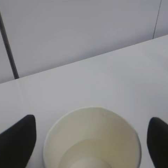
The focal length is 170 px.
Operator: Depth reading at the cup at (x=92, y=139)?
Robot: about 6.8 in
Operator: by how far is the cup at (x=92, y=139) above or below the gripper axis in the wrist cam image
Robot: down: 1.8 in
